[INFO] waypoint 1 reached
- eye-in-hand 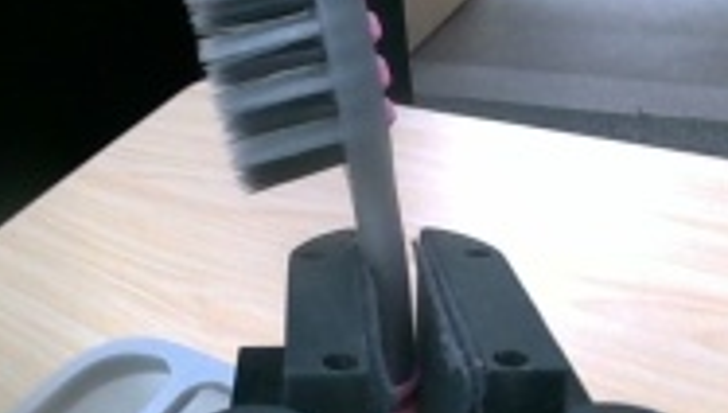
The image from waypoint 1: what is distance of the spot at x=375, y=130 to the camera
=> 8.9 cm
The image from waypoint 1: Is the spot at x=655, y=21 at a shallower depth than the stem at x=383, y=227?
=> no
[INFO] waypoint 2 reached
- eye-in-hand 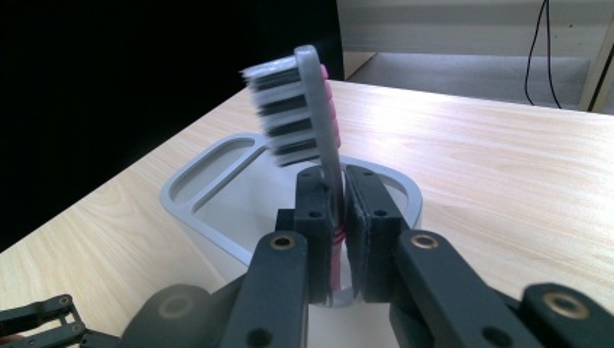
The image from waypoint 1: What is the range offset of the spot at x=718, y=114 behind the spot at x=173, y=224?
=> 108.6 cm
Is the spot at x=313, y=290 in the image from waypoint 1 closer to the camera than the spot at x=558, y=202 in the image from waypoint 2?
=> yes
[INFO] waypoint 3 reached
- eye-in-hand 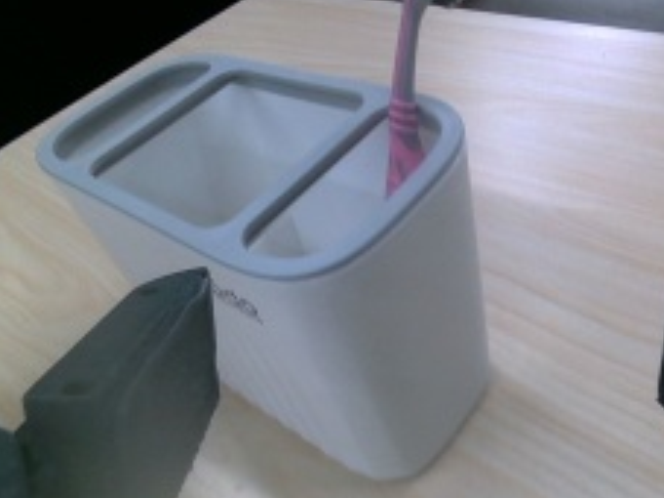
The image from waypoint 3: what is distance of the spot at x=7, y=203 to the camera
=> 44.7 cm
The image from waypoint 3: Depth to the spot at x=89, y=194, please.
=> 20.3 cm
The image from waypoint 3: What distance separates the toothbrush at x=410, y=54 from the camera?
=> 18.3 cm
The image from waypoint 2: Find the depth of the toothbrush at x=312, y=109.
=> 8.6 cm
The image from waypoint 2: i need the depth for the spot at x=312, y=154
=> 9.3 cm
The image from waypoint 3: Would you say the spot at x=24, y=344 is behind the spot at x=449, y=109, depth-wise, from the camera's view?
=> yes
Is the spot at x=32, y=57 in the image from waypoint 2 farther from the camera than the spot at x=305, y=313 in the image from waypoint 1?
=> yes
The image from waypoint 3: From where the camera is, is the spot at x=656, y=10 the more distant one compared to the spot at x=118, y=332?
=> yes
